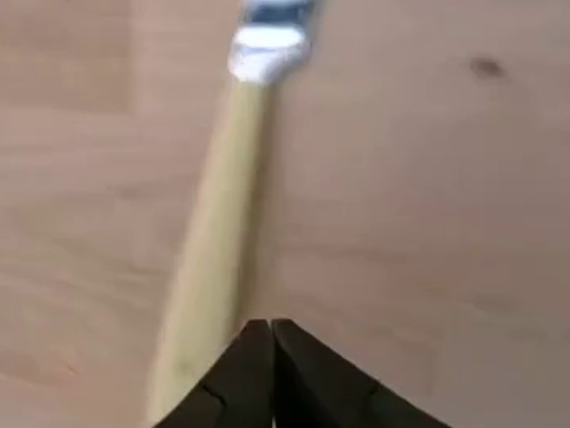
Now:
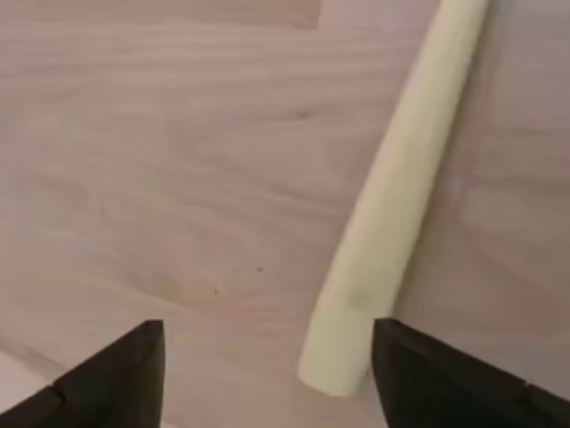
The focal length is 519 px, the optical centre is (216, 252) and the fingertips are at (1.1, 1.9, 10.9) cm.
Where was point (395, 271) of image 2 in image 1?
[218, 337]
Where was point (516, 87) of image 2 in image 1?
[303, 167]
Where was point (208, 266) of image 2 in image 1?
[56, 343]
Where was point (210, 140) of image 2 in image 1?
[47, 220]
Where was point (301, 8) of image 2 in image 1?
[117, 96]
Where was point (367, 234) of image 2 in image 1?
[191, 304]
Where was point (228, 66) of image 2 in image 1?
[57, 149]
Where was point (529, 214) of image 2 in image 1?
[327, 277]
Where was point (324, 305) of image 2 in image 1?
[158, 374]
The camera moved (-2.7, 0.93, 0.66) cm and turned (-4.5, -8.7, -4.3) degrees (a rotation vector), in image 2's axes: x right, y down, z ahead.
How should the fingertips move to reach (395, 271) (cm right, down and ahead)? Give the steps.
Same point in image 1: (218, 337)
Lens distortion: small
Corrected for the turn = (218, 337) rotated by (4.5, 8.7, 4.3) degrees = (292, 299)
Parallax in x = 292 - 395 = -103 px
Pixels from centre = 292 - 216 = 76 px
Depth = (focal length * move right - pixels from centre * move ahead) / parallax = (519 * (-2.7) - 76 * 0.66) / (-103) = (-1401.3 - 50.16) / (-103) = -1451.46 / (-103) = 14.1 cm
Right of the camera = (x - centre x) * depth / focal length = (395 - 216) * 14.1 / 519 = 4.9 cm
Down from the camera = (y - centre y) * depth / focal length = (271 - 252) * 14.1 / 519 = 0.5 cm
From the fingertips = (right, down, depth) - fingertips = (4.9, 0.5, 14.1) - (1.1, 1.9, 10.9) = (3.8, -1.4, 3.2) cm
Is that point where the fingertips would close? no
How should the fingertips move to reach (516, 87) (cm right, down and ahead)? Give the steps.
Same point in image 1: (303, 167)
Lens distortion: small
Corrected for the turn = (303, 167) rotated by (4.5, 8.7, 4.3) degrees = (397, 130)
Parallax in x = 397 - 516 = -119 px
Pixels from centre = 397 - 216 = 181 px
Depth = (focal length * move right - pixels from centre * move ahead) / parallax = (519 * (-2.7) - 181 * 0.66) / (-119) = (-1401.3 - 119.46) / (-119) = -1520.76 / (-119) = 12.8 cm
Right of the camera = (x - centre x) * depth / focal length = (516 - 216) * 12.8 / 519 = 7.4 cm
Down from the camera = (y - centre y) * depth / focal length = (87 - 252) * 12.8 / 519 = -4.1 cm
From the fingertips = (right, down, depth) - fingertips = (7.4, -4.1, 12.8) - (1.1, 1.9, 10.9) = (6.3, -6.0, 1.9) cm
Is that point where the fingertips would close? no
